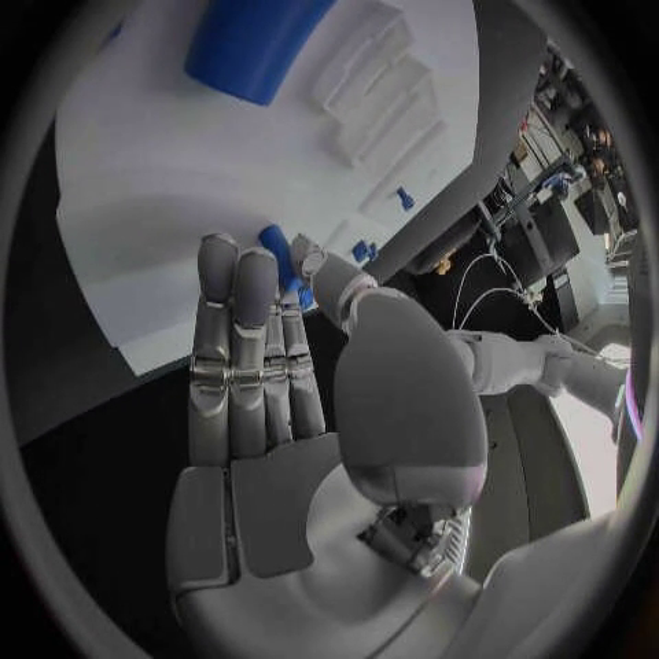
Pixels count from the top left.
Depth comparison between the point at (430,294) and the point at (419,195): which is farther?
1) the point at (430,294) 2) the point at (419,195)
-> 1
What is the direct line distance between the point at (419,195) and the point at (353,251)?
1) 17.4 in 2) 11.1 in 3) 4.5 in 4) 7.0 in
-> 3
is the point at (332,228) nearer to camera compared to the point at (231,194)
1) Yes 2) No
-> 2
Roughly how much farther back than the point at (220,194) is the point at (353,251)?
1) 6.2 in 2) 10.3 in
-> 1
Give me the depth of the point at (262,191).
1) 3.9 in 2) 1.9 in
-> 1
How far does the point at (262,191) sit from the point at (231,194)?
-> 0.8 in
